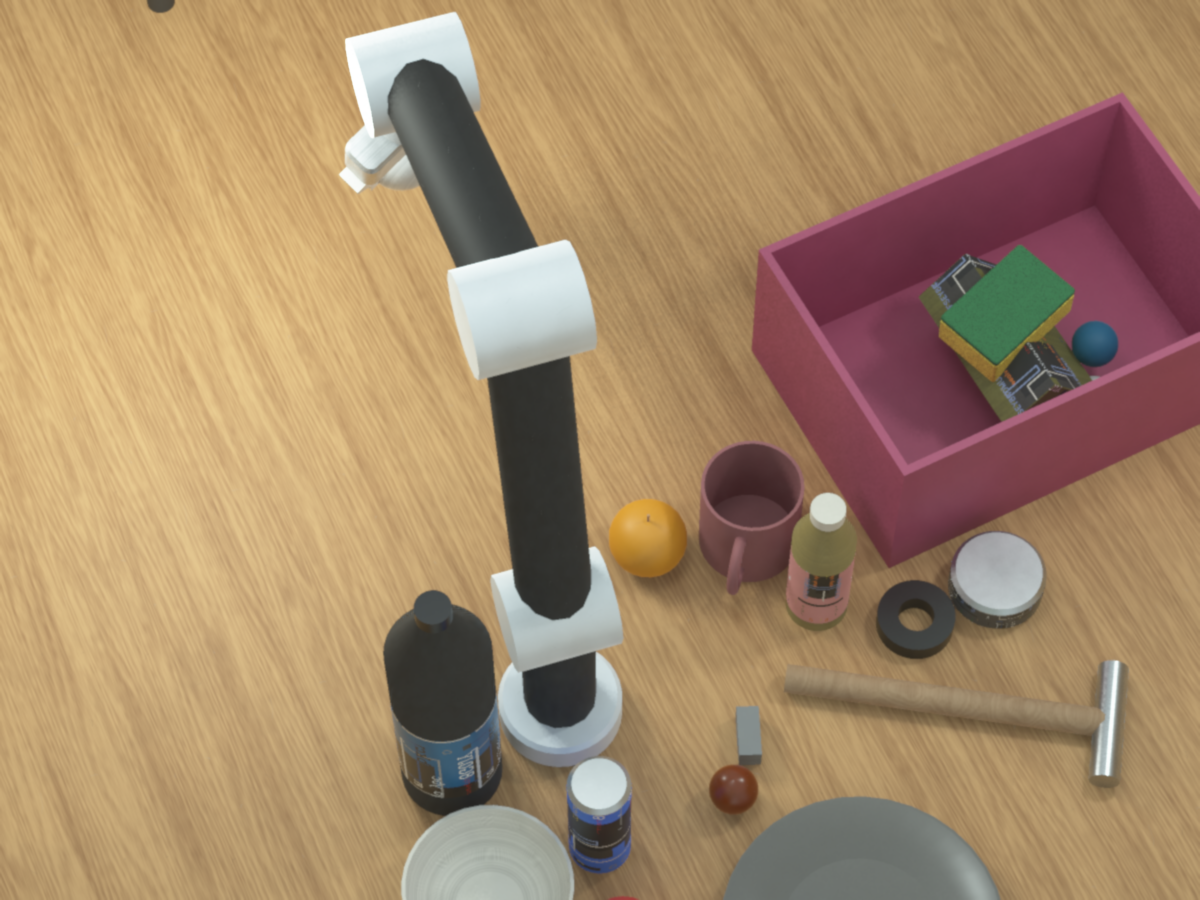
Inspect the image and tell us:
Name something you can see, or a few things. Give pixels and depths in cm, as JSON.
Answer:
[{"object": "sponge", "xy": [1006, 312], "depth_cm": 268.0}, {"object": "ball", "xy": [733, 789], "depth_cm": 255.1}]

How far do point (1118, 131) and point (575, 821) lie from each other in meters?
0.839

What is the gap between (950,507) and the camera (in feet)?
8.717

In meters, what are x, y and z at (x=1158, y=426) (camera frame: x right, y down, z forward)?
(0.509, -0.021, 2.733)

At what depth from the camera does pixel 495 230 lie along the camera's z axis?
2201 millimetres

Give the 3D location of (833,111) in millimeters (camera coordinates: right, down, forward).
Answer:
(230, -334, 2956)

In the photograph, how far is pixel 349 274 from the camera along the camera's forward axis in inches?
112.75

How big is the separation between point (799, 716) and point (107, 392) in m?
0.717

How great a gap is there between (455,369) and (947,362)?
46.1cm

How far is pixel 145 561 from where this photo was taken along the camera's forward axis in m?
2.711

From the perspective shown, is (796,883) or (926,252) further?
(926,252)

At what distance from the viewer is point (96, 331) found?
2833 mm

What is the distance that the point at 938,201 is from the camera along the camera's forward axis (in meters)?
2.740

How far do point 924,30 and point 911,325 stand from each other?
1.157ft

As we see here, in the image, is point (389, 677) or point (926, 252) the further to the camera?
point (926, 252)

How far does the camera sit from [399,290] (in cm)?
285.4

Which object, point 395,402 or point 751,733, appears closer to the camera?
point 751,733

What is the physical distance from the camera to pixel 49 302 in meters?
2.850
